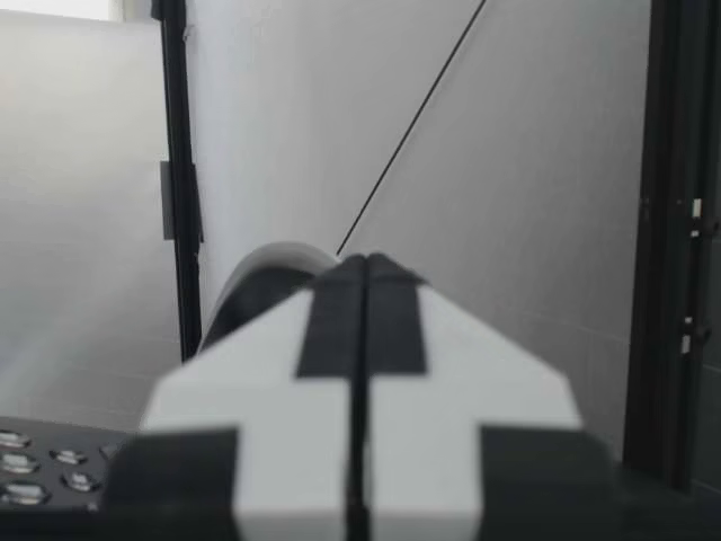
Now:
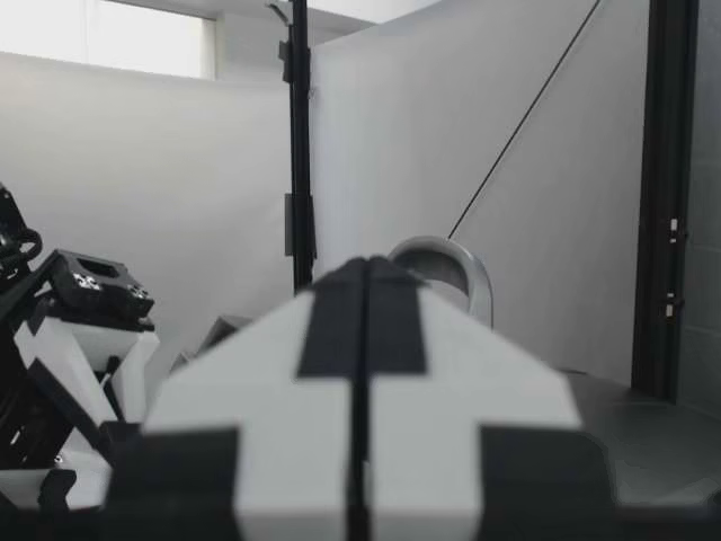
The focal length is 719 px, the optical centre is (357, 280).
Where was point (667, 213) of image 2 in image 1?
[687, 190]
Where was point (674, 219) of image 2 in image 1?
[697, 200]
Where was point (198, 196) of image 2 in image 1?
[52, 166]
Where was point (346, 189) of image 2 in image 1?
[232, 156]
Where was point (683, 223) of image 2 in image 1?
[709, 210]
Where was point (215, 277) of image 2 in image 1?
[78, 266]
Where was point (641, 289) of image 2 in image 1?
[641, 308]
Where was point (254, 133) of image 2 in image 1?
[120, 86]
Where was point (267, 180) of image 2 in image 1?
[139, 145]
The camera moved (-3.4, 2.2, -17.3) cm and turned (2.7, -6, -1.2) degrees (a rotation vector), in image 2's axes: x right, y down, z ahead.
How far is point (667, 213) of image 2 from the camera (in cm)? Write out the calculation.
In image 1: (687, 190)
Lens distortion: small
With the camera's turn undone = (687, 190) rotated by (-2.7, 6, 1.2) degrees = (783, 228)
Disparity in x = 783 - 667 = 116 px
Pixels from centre = 783 - 357 = 426 px
Depth = (focal length * move right - pixels from centre * move ahead) / disparity = (719 * (-3.4) - 426 * (-17.3)) / 116 = (-2444.6 - (-7369.8)) / 116 = 4925.2 / 116 = 42.5 cm
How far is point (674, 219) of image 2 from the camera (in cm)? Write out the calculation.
In image 1: (697, 200)
Lens distortion: small
With the camera's turn undone = (697, 200) rotated by (-2.7, 6, 1.2) degrees = (794, 239)
Disparity in x = 794 - 674 = 120 px
Pixels from centre = 794 - 357 = 437 px
Depth = (focal length * move right - pixels from centre * move ahead) / disparity = (719 * (-3.4) - 437 * (-17.3)) / 120 = (-2444.6 - (-7560.1)) / 120 = 5115.5 / 120 = 42.6 cm
